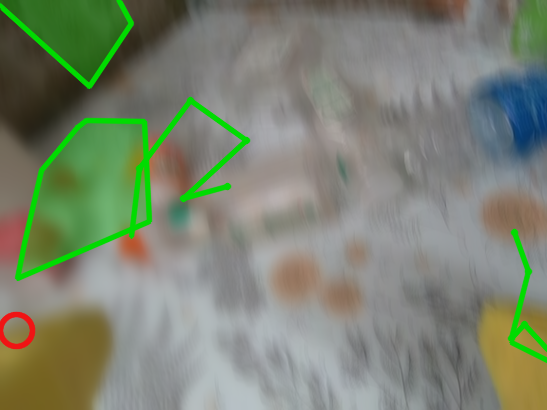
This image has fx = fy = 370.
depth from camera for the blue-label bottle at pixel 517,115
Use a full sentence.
The picture puts the blue-label bottle at pixel 517,115 at a depth of 26.5 centimeters.
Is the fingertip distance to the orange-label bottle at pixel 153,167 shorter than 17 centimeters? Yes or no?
No.
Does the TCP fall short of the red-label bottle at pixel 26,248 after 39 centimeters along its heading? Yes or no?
No.
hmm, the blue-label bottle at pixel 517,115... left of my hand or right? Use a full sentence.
The side of the gripper that the blue-label bottle at pixel 517,115 is on is the right.
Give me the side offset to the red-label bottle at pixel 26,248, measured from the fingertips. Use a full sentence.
I need to move sideways to line up with the red-label bottle at pixel 26,248, and the move is 23.6 centimeters left.
